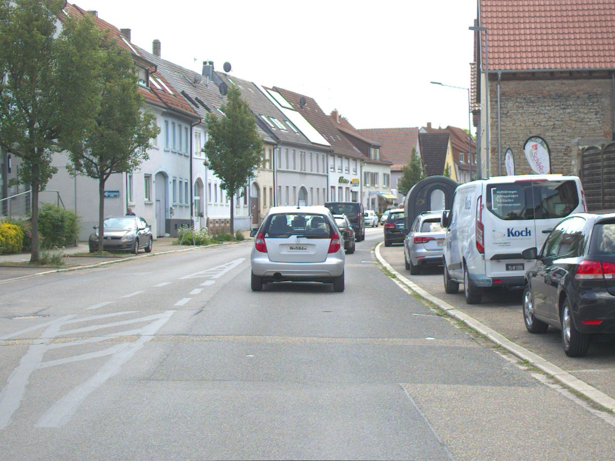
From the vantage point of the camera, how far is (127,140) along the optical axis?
45.4m

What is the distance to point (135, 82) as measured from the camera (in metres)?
45.7

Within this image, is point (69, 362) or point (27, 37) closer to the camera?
point (69, 362)

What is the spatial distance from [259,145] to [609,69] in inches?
949

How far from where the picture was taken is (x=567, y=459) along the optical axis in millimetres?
8251

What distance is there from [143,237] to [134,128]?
187 inches

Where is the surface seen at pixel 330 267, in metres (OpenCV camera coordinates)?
(0.42, 0.67, 23.68)

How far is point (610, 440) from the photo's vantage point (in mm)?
8923

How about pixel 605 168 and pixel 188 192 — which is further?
pixel 188 192

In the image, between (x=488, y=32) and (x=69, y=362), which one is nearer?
(x=69, y=362)

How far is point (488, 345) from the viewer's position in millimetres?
15777

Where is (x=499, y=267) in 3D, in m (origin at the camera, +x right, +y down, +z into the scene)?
(2.92, 0.57, 20.15)

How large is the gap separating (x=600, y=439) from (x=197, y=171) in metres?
65.7

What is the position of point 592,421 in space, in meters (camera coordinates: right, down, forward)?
(2.15, 1.43, 9.95)

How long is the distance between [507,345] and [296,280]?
350 inches

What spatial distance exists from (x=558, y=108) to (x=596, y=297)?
41931 millimetres

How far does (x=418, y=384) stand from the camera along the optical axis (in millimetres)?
11818

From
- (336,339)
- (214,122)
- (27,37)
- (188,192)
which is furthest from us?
(214,122)

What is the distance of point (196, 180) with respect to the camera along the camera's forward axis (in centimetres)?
7361

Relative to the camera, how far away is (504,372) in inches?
510

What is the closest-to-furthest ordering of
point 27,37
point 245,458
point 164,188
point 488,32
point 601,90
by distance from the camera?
point 245,458, point 27,37, point 488,32, point 601,90, point 164,188

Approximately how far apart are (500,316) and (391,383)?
7.93 metres

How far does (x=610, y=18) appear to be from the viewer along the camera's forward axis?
55.2m
